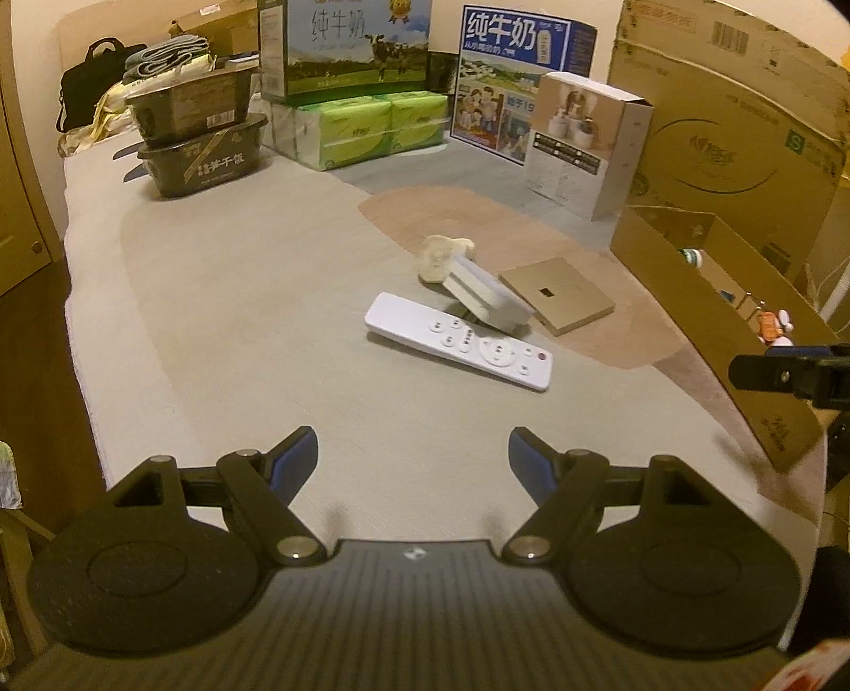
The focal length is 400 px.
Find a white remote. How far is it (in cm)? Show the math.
Pixel: (408, 322)
Endpoints: (369, 308), (551, 374)
Apparent size = √((551 - 369)² + (374 - 308)²) = 194 px
Actual size ≈ 14.7 cm
Depth = focal length · actual size / apparent size = 400 · 14.7 / 194 = 30.3 cm
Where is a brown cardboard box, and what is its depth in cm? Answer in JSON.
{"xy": [651, 236], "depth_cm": 36.9}
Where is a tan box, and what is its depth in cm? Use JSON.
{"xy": [724, 152], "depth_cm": 39.0}
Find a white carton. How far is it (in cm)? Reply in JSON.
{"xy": [588, 128], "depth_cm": 43.1}
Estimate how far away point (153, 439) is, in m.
0.227
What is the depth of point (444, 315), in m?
0.307
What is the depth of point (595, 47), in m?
0.486
